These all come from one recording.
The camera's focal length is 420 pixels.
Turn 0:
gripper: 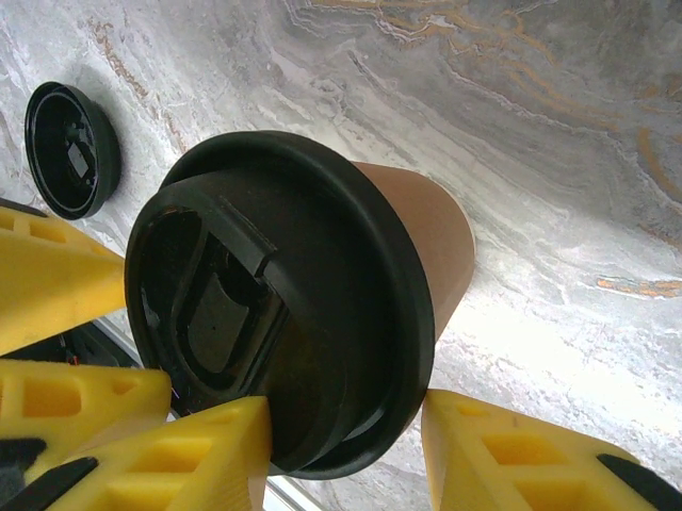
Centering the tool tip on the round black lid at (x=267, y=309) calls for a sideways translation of 1.7 centimetres to the left.
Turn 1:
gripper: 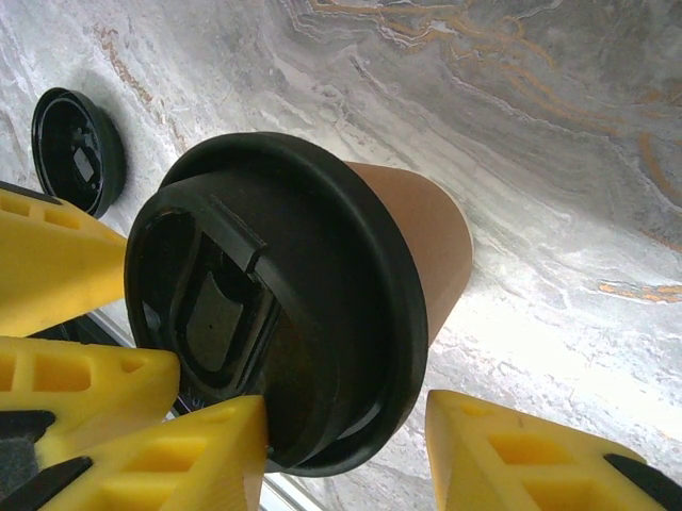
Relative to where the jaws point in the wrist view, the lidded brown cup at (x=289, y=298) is 3.4 centimetres up.
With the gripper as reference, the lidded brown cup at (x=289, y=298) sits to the left.
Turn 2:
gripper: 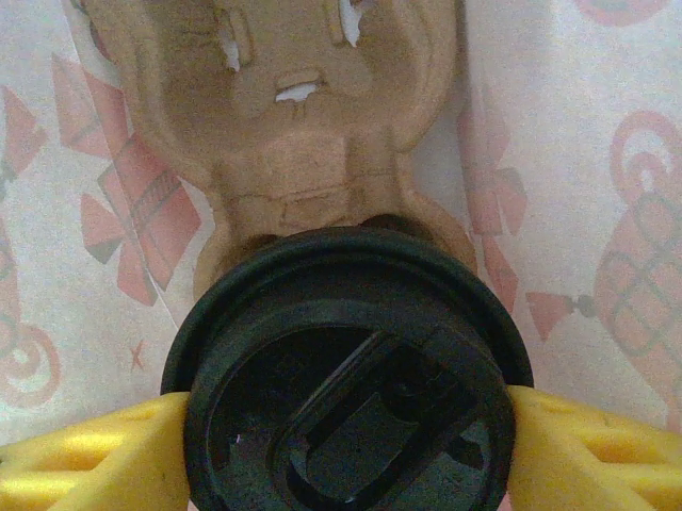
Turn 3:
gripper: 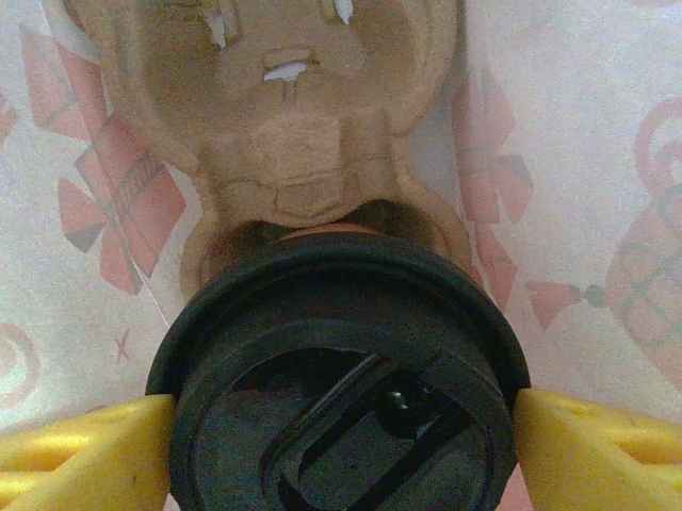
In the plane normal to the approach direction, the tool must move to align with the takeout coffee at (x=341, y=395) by 0.1 centimetres to the left and 1.4 centimetres up.
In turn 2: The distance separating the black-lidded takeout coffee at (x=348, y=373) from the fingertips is 1.9 centimetres.
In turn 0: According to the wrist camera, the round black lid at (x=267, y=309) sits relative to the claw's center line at 2.5 centimetres up.
